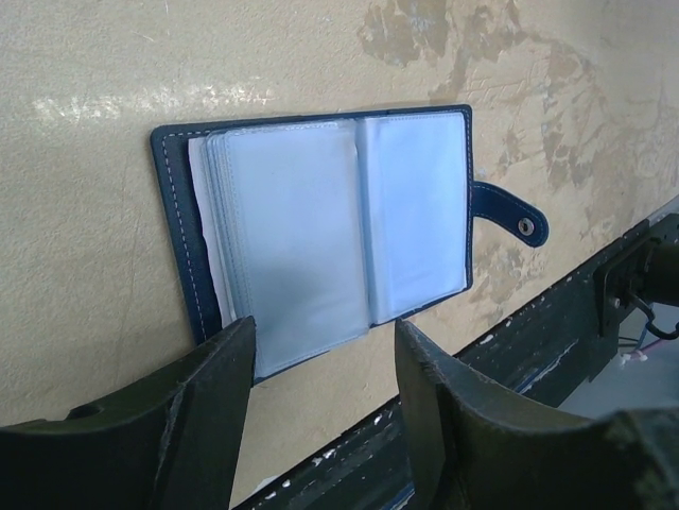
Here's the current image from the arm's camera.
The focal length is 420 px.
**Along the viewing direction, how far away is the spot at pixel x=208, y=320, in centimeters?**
Depth: 15.1cm.

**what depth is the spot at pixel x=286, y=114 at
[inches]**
The depth is 6.5in.

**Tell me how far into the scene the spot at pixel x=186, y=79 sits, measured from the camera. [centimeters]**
13.9cm or so.

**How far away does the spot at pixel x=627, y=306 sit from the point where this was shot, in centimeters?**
About 40.5cm from the camera.

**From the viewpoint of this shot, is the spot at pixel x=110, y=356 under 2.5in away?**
No

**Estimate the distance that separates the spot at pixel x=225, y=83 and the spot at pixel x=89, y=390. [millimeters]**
It comes to 115mm.

